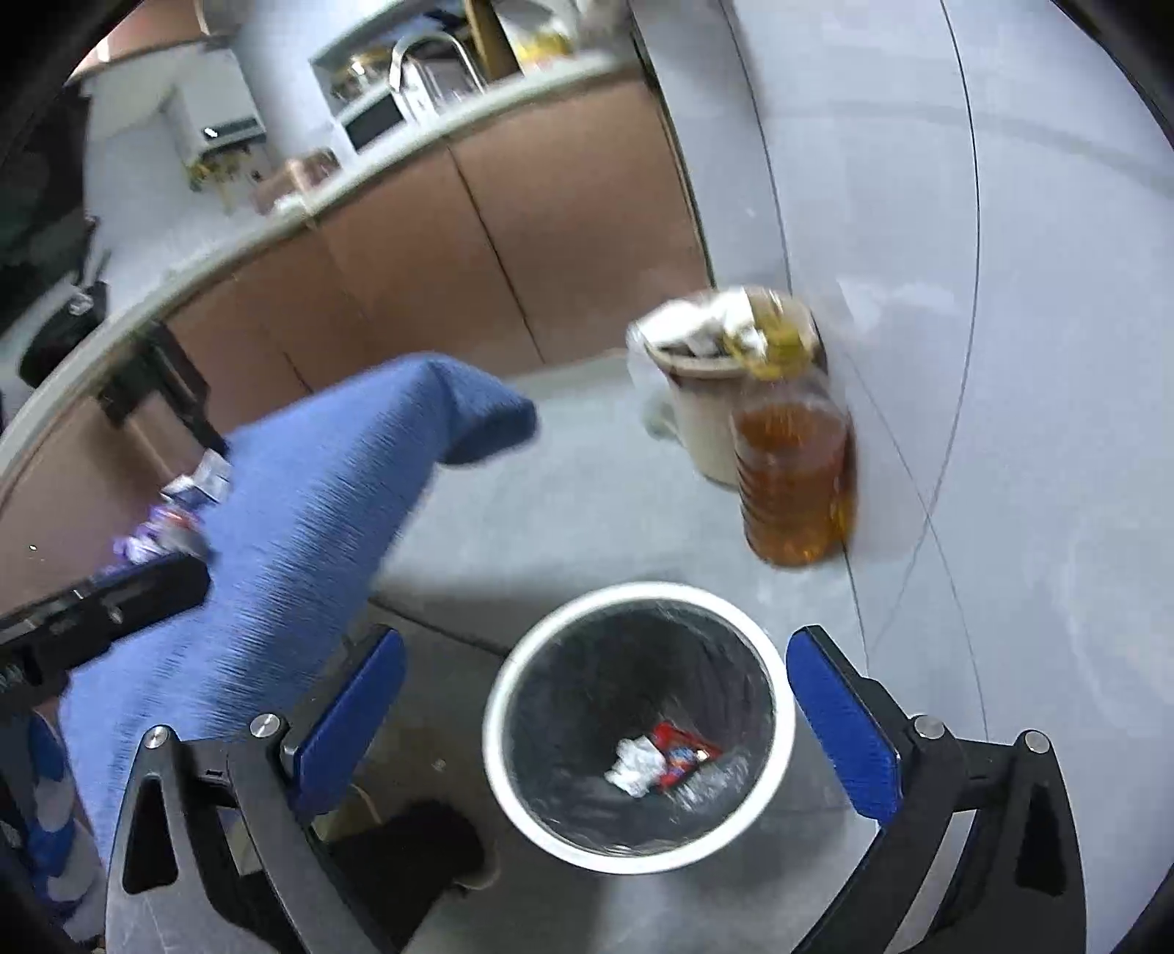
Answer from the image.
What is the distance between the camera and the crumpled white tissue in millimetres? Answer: About 425 millimeters.
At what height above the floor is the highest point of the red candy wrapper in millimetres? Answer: About 97 millimeters.
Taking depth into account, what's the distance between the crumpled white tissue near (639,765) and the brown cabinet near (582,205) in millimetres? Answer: About 981 millimeters.
